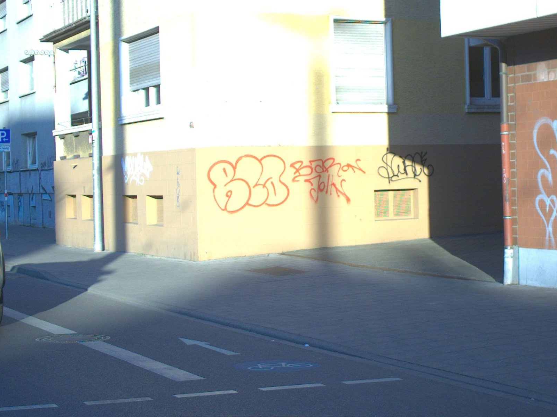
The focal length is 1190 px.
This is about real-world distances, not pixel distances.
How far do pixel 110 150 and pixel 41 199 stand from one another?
17.6 meters

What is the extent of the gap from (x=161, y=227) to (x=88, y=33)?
6.85m

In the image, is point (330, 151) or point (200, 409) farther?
point (330, 151)

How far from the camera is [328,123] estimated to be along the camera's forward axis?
23.0 meters

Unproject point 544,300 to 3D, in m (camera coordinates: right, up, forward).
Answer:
(3.14, -1.08, 14.16)

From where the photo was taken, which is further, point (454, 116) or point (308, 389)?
point (454, 116)

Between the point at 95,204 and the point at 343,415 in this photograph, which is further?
the point at 95,204

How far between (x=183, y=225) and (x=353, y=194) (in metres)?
3.37

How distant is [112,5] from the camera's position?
27.1 metres

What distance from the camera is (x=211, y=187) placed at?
72.1ft

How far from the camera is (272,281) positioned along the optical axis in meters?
17.9

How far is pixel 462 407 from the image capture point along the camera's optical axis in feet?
27.6

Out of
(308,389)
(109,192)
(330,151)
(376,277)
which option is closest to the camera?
(308,389)

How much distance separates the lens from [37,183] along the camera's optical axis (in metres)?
44.5

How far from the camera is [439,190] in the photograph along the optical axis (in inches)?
945

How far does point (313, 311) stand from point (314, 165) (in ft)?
28.9

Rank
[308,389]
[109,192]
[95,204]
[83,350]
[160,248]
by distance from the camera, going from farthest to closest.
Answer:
[95,204] > [109,192] > [160,248] > [83,350] > [308,389]

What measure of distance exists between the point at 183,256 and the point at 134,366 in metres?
12.7

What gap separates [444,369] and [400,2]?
48.5 feet

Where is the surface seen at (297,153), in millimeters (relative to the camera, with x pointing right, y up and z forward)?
(356, 1034, 22714)

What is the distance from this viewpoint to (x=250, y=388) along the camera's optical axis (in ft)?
30.2

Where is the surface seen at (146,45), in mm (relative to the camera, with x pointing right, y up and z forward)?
(-2822, 3465, 25435)

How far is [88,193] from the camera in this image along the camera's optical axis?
29109 millimetres
